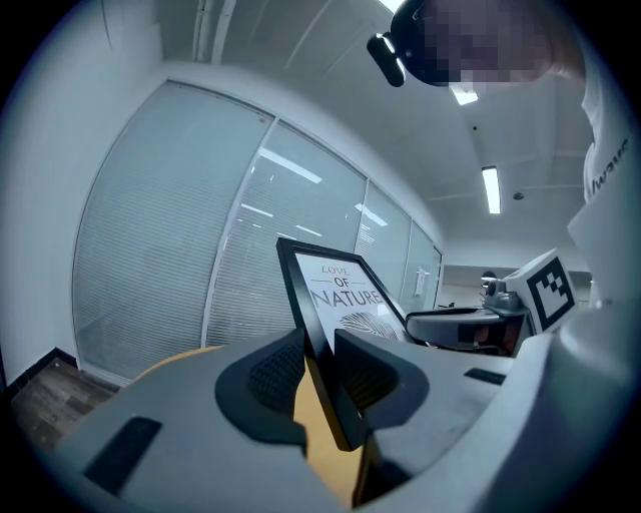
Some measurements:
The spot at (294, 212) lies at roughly 114.4 cm from the camera.
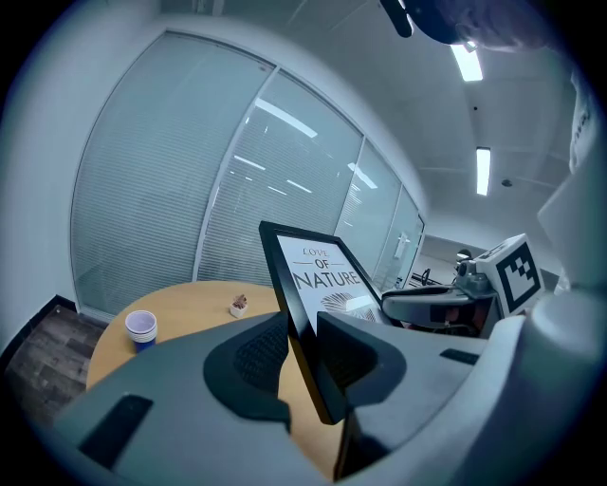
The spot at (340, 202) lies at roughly 138.3 cm from the camera.
